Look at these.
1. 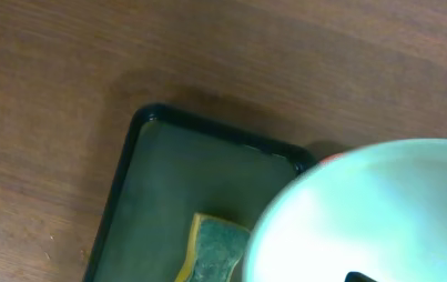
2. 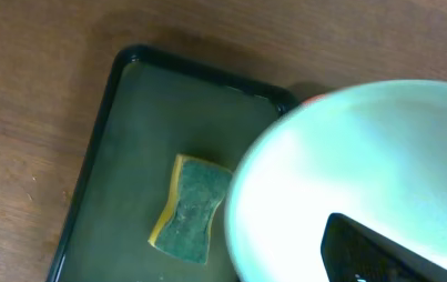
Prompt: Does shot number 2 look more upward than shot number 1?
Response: no

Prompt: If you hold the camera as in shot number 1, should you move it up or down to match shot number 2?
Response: down

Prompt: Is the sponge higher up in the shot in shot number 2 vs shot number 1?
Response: yes

